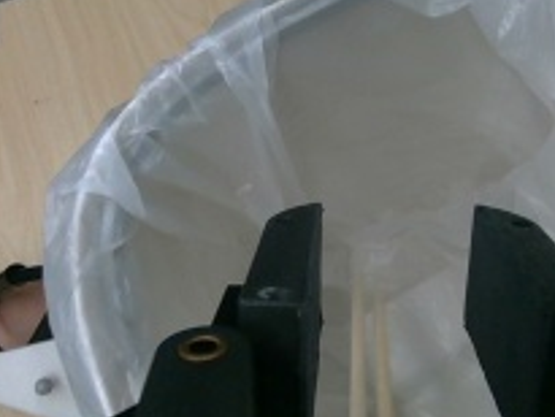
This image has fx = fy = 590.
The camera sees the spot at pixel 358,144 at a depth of 28.5 centimetres.
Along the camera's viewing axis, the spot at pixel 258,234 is 24.9 centimetres out.
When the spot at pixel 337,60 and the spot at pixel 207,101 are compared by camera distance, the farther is the spot at pixel 337,60.
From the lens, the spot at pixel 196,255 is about 21.6 centimetres away.
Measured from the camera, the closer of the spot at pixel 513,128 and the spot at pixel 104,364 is the spot at pixel 104,364.
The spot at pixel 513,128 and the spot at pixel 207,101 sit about 16.4 centimetres from each other.
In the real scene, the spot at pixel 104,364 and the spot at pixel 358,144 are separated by 17.3 centimetres, point to point.
